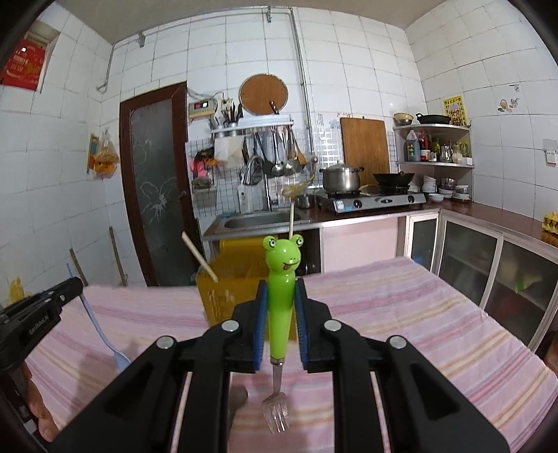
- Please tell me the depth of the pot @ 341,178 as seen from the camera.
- about 122.8 cm
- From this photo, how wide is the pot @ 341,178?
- about 22.8 cm
